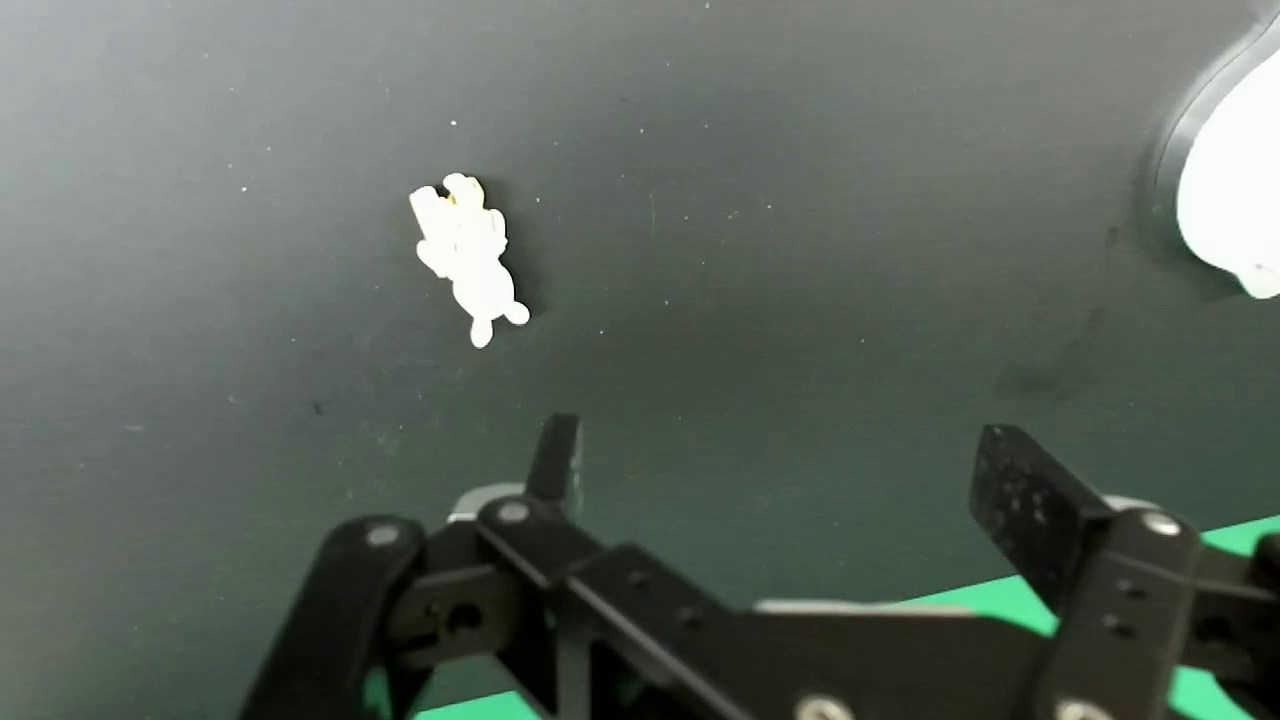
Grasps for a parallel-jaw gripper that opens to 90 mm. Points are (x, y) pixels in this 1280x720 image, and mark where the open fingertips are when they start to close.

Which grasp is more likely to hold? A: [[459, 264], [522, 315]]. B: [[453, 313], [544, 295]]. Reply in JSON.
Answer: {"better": "B", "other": "too_narrow"}

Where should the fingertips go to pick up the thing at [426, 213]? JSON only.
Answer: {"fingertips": [[401, 270], [540, 226]]}

